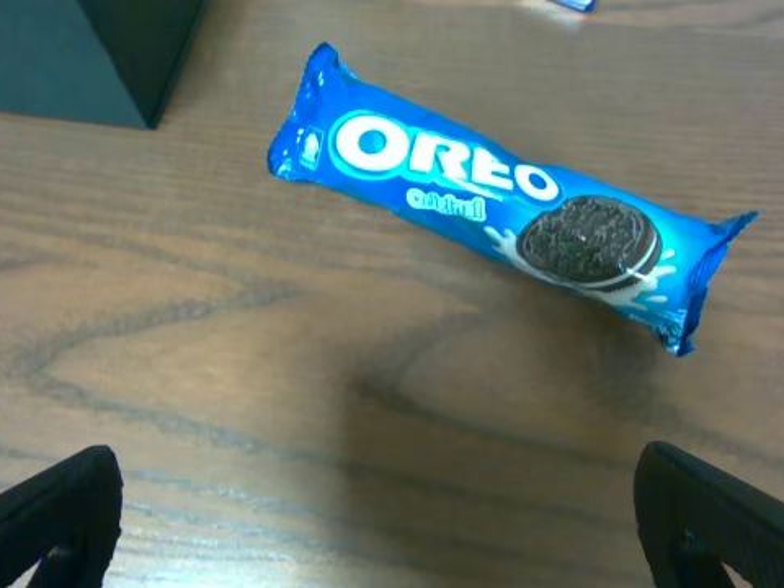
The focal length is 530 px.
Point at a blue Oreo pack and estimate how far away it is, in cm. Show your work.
Pixel: (596, 242)
Opposite edges: (297, 97), (708, 280)
Size in pixels = √((708 - 297)² + (280 - 97)²) = 450 px
Real size ≈ 16.9 cm
Distance = focal length × real size / size in pixels = 530 × 16.9 / 450 = 19.9 cm
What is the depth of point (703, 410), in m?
0.202
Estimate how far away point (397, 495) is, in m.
0.190
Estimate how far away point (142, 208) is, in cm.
23.8
